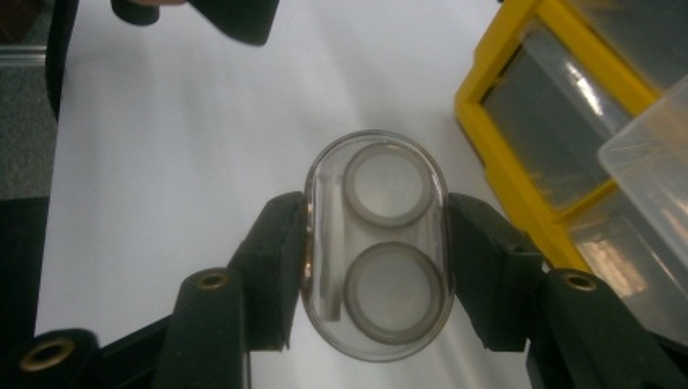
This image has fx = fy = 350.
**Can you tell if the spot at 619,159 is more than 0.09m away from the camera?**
yes

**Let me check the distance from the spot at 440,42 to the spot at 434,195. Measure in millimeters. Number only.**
357

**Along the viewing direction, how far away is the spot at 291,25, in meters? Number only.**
0.344

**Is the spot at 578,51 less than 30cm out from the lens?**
yes

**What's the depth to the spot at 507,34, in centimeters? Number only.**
25.2

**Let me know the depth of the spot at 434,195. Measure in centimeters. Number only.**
8.6

